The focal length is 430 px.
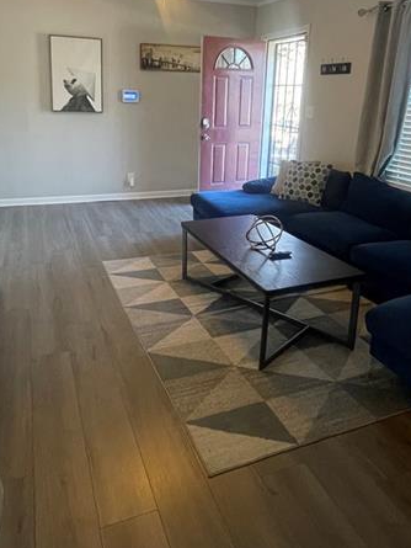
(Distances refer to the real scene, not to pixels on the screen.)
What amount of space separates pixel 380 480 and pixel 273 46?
490 cm

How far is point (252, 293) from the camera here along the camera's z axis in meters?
3.21

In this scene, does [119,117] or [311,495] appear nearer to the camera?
[311,495]

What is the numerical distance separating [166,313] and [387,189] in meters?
2.07

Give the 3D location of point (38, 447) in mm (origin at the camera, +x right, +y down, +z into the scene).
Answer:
(-690, 691, 1878)

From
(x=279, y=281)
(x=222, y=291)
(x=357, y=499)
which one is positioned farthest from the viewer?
(x=222, y=291)

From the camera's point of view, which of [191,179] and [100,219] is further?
[191,179]

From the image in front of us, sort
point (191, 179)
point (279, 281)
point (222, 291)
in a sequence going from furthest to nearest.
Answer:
point (191, 179) → point (222, 291) → point (279, 281)

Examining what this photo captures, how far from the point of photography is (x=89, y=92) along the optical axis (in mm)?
4711

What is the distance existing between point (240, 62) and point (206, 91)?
61 cm

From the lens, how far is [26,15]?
4.21 meters

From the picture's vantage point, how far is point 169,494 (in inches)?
68.0

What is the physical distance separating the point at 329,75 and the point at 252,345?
3017mm

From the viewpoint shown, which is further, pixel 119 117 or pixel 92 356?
pixel 119 117

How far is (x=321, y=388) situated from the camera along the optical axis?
227cm

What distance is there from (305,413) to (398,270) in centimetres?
118

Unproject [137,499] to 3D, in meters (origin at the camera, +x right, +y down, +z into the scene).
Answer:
(-0.25, 0.79, 1.70)

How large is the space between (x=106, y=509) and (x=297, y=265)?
1.52 metres

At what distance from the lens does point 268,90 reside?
5316 mm

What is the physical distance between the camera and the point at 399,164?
11.8 ft

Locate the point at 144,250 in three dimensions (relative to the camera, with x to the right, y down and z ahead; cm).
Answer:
(-56, -24, 388)

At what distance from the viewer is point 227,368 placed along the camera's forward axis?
7.85ft

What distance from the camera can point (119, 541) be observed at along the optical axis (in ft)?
5.14
